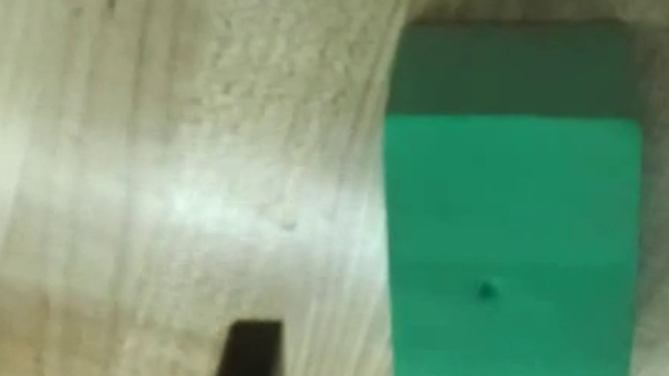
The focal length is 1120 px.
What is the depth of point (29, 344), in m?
0.24
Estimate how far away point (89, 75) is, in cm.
20.3
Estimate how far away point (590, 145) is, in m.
0.16
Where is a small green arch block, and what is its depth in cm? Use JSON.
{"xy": [515, 333], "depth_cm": 17.7}
